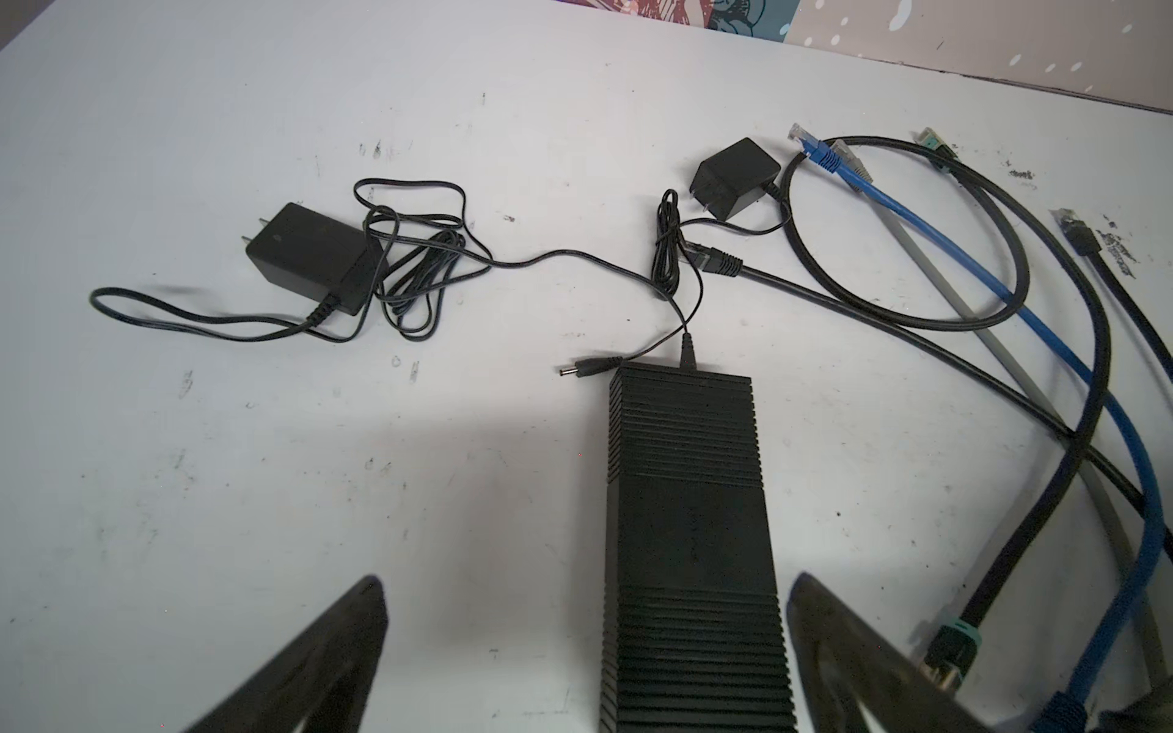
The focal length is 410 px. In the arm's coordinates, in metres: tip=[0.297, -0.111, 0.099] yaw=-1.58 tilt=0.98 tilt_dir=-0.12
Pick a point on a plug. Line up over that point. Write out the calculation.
Plug: pixel (311, 253)
Spot straight below the gripper: (545, 598)
Gap right in the image ≈ -0.120 m
Gap up in the image ≈ 0.138 m
Image right, in the arm's axes = (cos(yaw), sin(yaw)) = (cos(-1.58), sin(-1.58)) = (-0.009, -1.000)
Image up, in the arm's axes = (-sin(yaw), cos(yaw)) = (1.000, -0.009)
Move = gap right · image right + gap up · image up = -0.120 · (-0.009, -1.000) + 0.138 · (1.000, -0.009) = (0.139, 0.119) m
Goal = tip + move = (0.297, -0.111) + (0.139, 0.119) = (0.436, 0.008) m
Length of the move = √(0.139² + 0.119²) = 0.183 m
Lined up to begin with (within 0.02 m)? 0.183 ≥ 0.02, so no
